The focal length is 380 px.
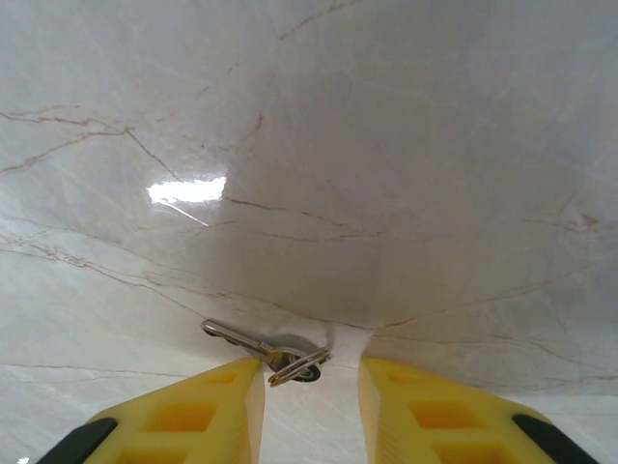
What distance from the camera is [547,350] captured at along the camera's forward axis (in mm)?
78

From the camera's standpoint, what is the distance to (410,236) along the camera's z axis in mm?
68

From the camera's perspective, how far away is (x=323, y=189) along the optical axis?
65 mm

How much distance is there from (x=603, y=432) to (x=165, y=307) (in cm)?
10.9

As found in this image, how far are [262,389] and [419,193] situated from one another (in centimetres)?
6.0

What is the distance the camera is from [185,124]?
0.062 meters

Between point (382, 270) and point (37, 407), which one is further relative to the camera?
point (37, 407)

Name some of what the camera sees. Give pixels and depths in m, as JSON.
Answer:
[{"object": "key", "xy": [259, 342], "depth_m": 0.091}]

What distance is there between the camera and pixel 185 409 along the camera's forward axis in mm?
72

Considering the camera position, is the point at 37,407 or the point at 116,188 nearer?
the point at 116,188

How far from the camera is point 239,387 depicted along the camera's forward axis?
0.075 meters

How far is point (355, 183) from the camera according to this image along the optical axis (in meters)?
0.063

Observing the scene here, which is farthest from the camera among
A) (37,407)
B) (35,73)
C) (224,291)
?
(37,407)

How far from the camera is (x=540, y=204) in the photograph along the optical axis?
0.198ft

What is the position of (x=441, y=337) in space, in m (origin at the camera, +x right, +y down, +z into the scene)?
(0.029, 0.022, 0.081)

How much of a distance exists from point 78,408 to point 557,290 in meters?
0.143

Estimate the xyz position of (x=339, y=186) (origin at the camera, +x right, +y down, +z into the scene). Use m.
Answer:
(0.006, -0.008, 0.064)
